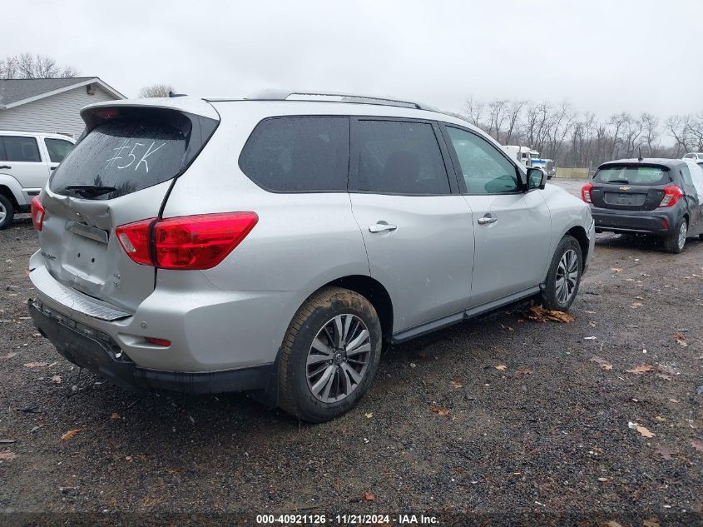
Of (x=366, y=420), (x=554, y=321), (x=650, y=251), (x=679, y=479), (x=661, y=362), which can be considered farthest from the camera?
(x=650, y=251)

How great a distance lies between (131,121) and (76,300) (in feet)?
3.39

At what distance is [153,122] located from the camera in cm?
303

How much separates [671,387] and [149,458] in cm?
348

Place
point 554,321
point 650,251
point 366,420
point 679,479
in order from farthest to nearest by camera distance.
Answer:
point 650,251 → point 554,321 → point 366,420 → point 679,479

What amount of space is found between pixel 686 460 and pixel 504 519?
1.20m

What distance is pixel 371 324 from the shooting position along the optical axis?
11.2 feet

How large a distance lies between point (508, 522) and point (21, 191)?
1184 centimetres

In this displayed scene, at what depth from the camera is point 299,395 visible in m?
3.09

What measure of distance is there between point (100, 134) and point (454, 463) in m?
2.75

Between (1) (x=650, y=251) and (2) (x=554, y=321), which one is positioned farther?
(1) (x=650, y=251)

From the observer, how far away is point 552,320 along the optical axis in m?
5.47

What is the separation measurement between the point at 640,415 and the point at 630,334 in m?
1.82

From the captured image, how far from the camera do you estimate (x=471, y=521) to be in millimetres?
2537

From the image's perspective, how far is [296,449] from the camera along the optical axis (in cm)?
309

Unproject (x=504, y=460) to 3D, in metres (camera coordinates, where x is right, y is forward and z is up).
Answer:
(0.82, 3.01, -1.06)

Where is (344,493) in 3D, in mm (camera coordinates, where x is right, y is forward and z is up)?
(-32, 2727, -1115)

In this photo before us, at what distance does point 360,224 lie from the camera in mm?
3283

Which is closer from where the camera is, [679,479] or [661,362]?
[679,479]

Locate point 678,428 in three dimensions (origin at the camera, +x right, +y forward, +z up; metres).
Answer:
(1.97, 3.38, -0.99)

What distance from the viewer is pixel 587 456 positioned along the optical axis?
3.04 m

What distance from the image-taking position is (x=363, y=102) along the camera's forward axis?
12.3 ft

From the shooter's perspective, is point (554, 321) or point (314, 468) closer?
point (314, 468)
